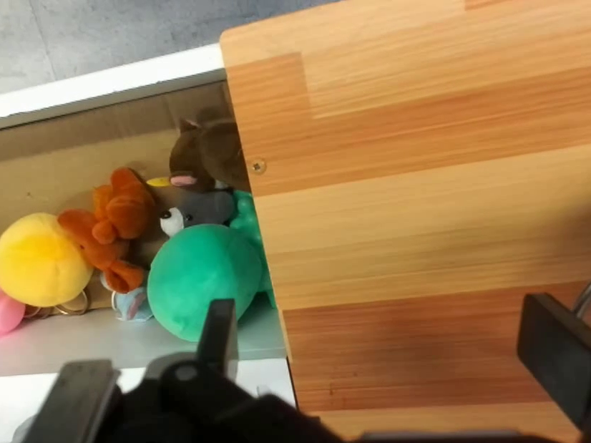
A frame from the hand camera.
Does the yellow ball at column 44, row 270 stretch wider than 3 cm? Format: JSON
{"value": true}
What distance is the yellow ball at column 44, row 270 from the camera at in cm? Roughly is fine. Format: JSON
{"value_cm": 35}
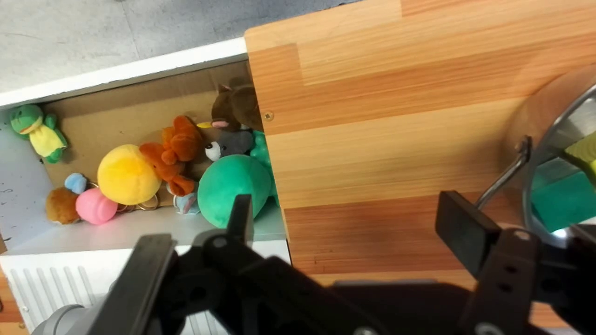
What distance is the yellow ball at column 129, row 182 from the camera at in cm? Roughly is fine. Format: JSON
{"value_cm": 36}
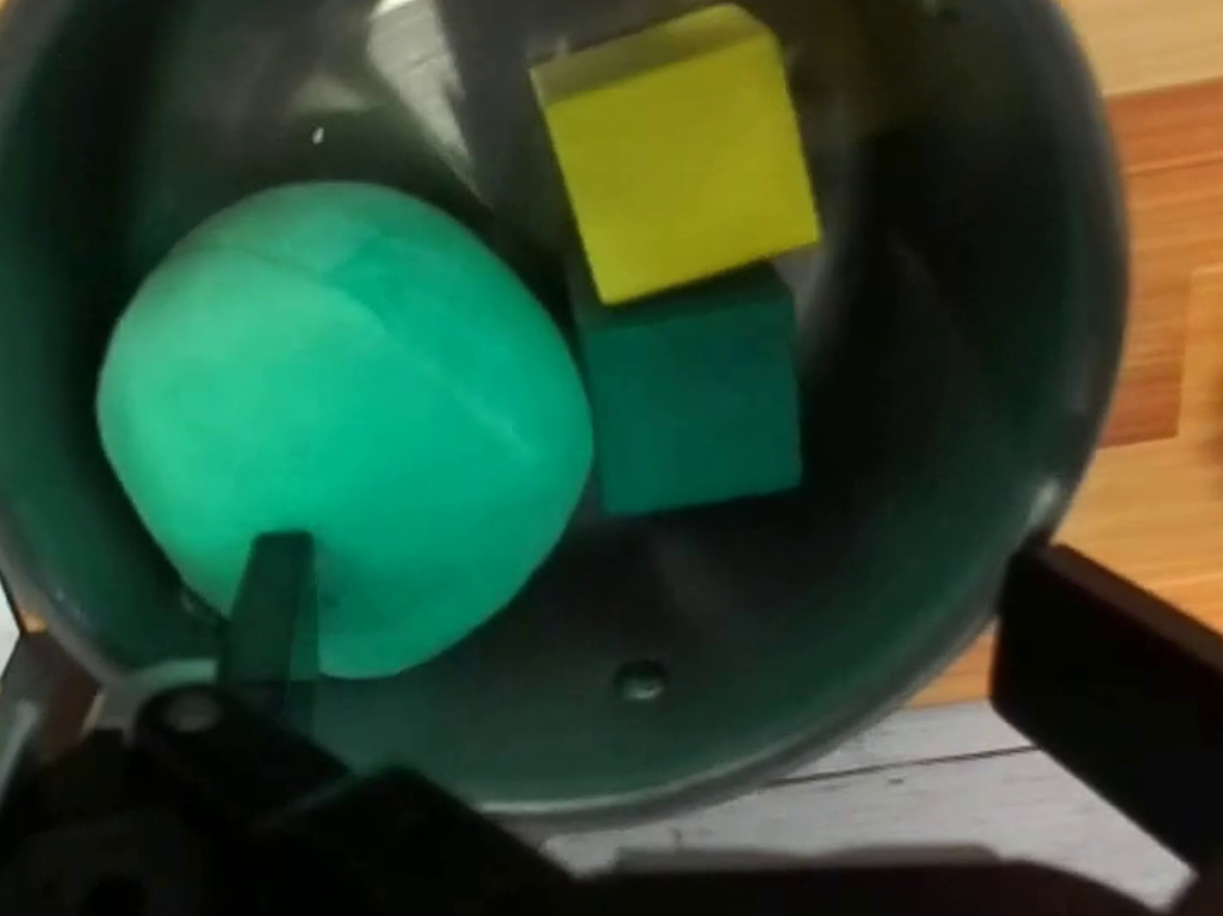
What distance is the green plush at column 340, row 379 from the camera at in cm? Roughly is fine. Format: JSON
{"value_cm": 16}
